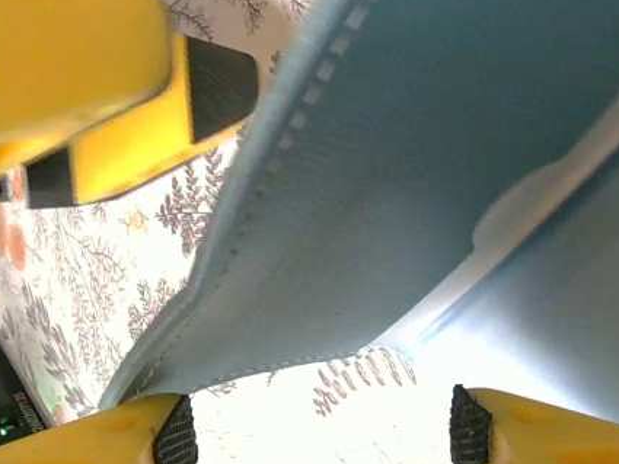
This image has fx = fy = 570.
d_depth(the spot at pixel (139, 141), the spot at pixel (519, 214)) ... 4.0 cm
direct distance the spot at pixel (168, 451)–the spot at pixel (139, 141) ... 9.5 cm
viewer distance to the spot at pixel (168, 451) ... 8.1 cm
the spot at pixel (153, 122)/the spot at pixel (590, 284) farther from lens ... the spot at pixel (153, 122)
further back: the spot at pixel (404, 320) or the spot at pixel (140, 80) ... the spot at pixel (404, 320)
